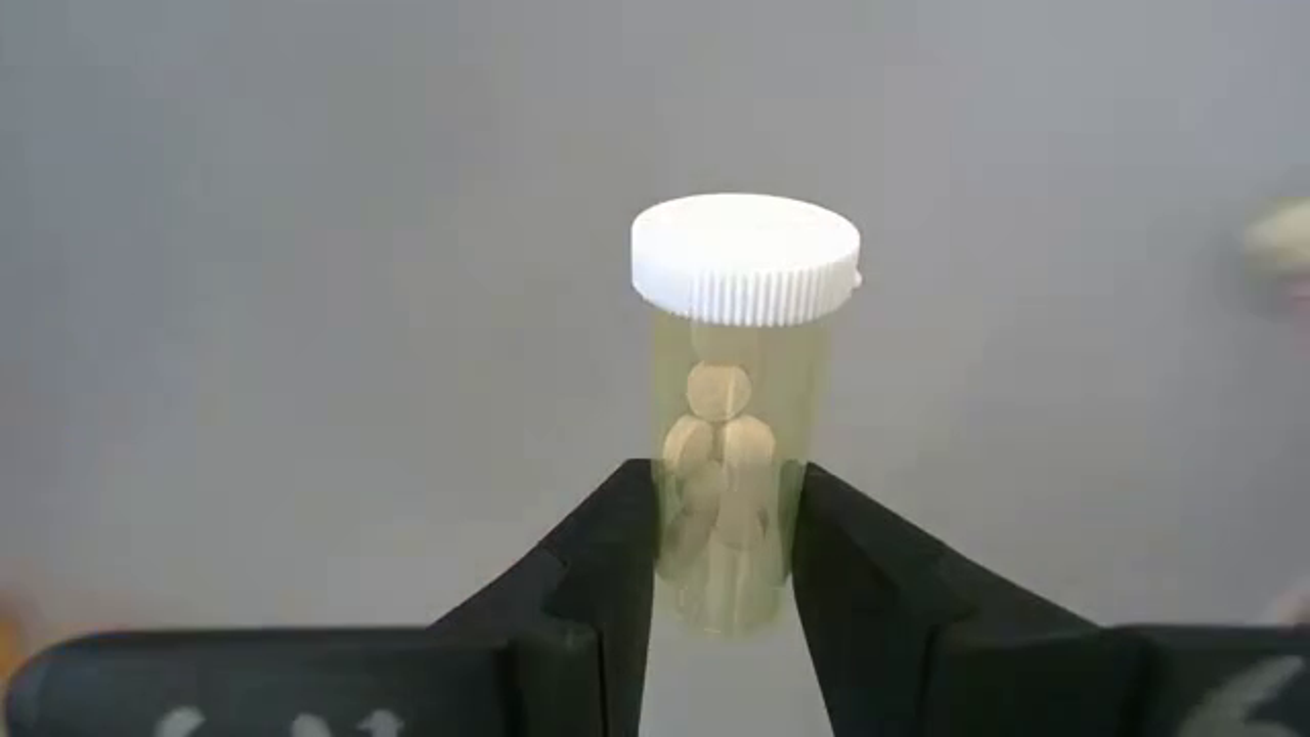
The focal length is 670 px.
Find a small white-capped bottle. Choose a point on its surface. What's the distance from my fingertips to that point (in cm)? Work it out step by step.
Where the fingertips would meet: pixel (722, 491), depth: about 11.0 cm
Small white-capped bottle: pixel (744, 256), depth: about 7.1 cm
Ahead = object depth - fingertip depth = 7.1 - 11.0 = -3.9 cm
Right of the fingertips: about -0.1 cm
Down from the fingertips: about -3.2 cm
Distance = sqrt(ahead^2 + right^2 + down^2) = sqrt((-3.9)^2 + (-0.1)^2 + (-3.2)^2) = 5.0 cm
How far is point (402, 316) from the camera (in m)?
0.16
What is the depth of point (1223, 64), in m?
0.18
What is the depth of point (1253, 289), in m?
0.20
